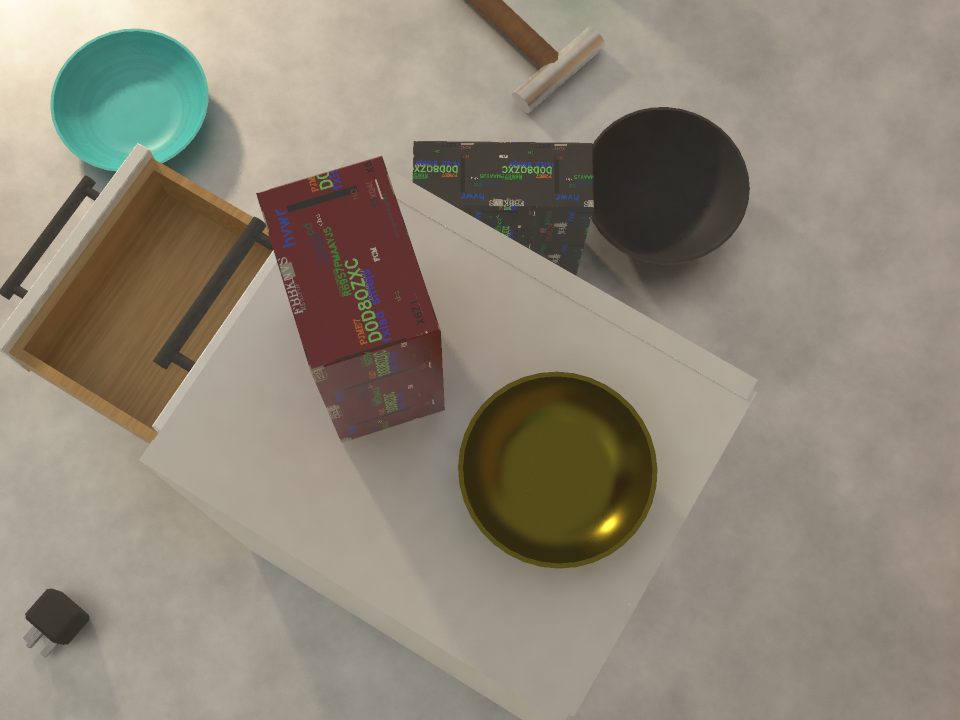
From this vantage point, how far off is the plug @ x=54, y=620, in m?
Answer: 1.18
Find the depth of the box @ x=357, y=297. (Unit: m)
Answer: 0.66
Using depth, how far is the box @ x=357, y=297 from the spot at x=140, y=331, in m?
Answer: 0.50
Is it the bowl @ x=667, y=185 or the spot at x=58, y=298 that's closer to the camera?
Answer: spot at x=58, y=298
